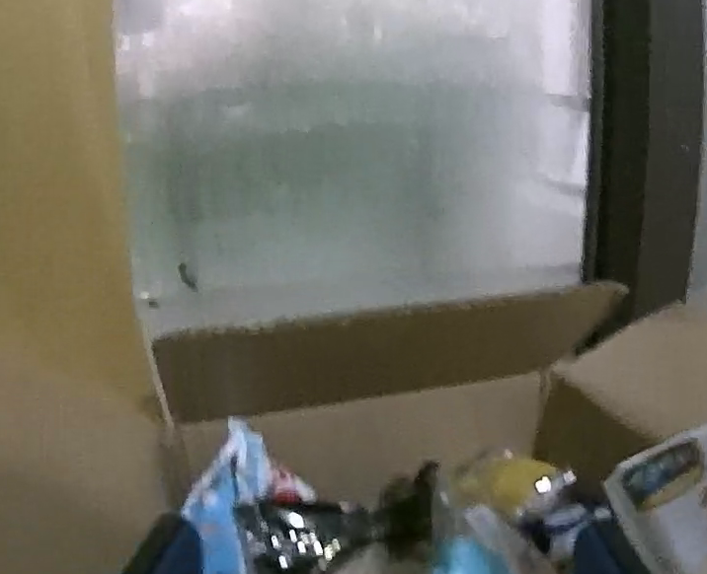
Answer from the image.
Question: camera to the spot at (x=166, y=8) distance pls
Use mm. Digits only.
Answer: 347

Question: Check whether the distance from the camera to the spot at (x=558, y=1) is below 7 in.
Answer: no

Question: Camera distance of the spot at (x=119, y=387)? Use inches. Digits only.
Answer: 13.1

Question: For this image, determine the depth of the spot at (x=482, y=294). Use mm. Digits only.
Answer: 469

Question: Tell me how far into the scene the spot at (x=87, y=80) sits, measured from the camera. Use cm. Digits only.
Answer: 26.1

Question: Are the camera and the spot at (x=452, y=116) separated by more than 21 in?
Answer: no

